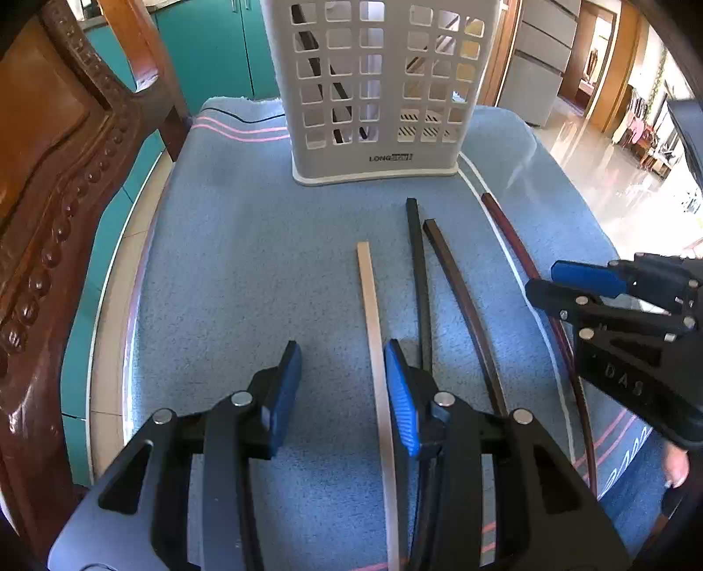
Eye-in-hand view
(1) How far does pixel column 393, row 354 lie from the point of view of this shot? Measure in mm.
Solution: Depth: 112 mm.
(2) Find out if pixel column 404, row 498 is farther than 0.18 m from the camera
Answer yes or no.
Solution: No.
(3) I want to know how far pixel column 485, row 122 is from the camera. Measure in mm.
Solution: I'd estimate 227 mm.
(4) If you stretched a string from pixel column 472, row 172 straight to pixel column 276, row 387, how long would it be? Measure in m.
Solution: 0.219 m or so.
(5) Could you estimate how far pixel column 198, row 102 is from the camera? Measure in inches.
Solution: The camera is 41.5 in from pixel column 198, row 102.
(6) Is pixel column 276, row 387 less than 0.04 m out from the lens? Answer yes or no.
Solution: No.
